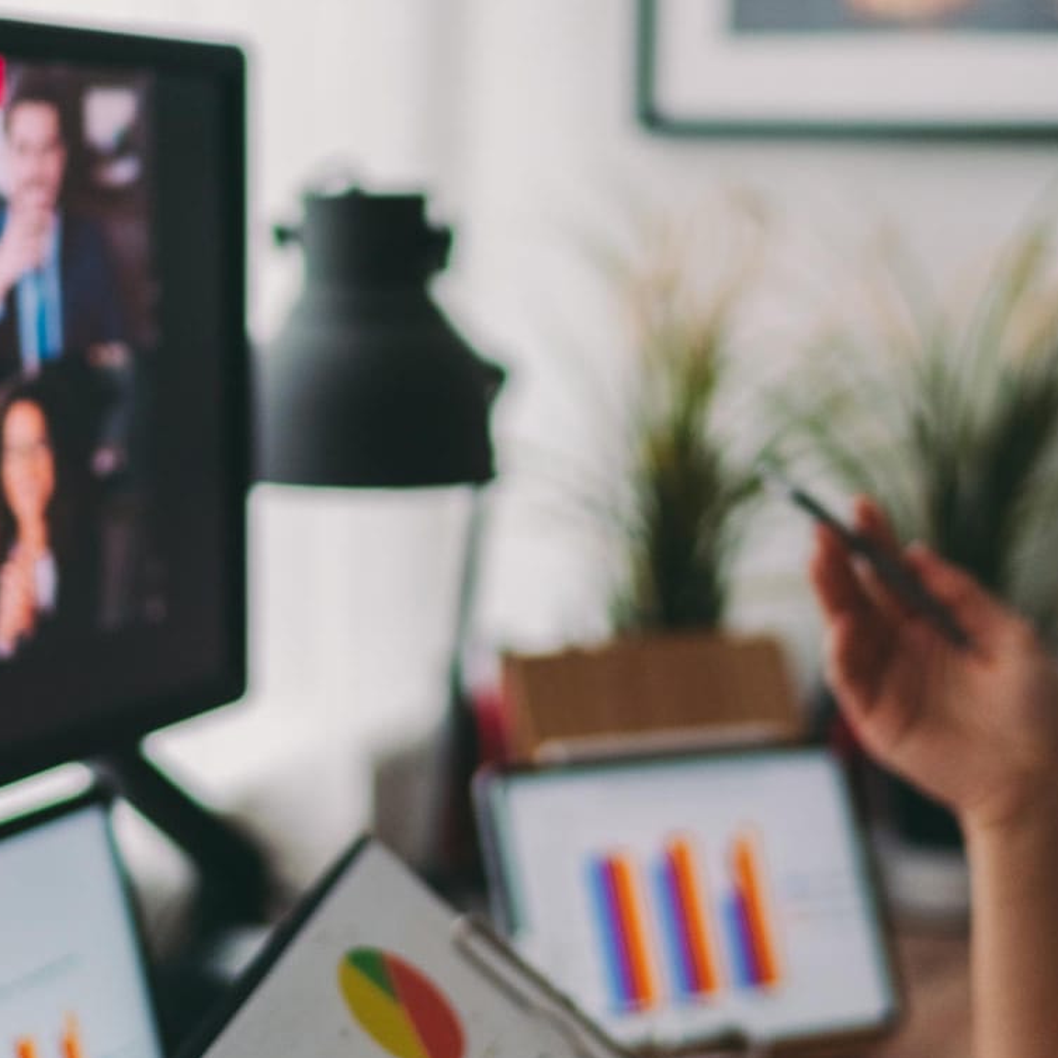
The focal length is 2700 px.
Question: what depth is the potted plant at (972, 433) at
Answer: Around 1.83 m

